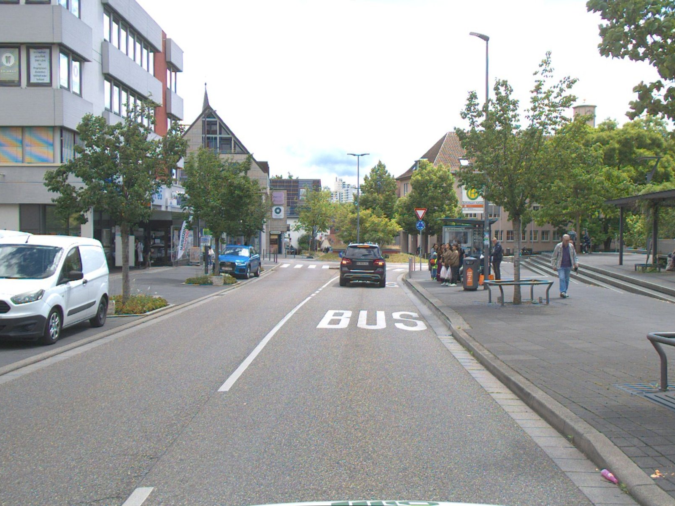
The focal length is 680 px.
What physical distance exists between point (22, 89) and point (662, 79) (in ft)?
103

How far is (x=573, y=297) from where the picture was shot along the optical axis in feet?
61.2

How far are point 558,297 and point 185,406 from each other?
46.7 ft

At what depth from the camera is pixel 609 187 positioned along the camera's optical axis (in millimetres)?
41071

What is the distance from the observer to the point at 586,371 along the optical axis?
26.3 ft

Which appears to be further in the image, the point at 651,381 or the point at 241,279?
the point at 241,279

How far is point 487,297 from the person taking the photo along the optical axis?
66.0 feet

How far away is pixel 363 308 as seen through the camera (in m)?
18.5

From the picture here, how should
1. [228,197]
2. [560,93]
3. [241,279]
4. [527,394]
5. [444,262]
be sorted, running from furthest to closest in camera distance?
[241,279] → [228,197] → [444,262] → [560,93] → [527,394]

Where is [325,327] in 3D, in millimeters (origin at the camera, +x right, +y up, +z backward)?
(-238, -1435, -13695)

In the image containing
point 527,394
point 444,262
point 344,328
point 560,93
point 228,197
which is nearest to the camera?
point 527,394

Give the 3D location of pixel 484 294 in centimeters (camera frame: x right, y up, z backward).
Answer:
(455, -123, -2097)

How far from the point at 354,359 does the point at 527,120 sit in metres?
9.78

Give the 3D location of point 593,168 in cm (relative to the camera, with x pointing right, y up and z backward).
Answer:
(1594, 500, -4202)

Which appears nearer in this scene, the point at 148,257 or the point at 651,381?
the point at 651,381

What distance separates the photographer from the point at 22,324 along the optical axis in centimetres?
1051

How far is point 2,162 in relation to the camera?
31.9m

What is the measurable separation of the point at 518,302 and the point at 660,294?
148 inches

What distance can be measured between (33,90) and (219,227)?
10913 millimetres

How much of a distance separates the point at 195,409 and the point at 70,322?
233 inches

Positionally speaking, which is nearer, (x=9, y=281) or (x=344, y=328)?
(x=9, y=281)

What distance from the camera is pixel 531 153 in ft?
54.3

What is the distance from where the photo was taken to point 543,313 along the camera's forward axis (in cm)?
1489
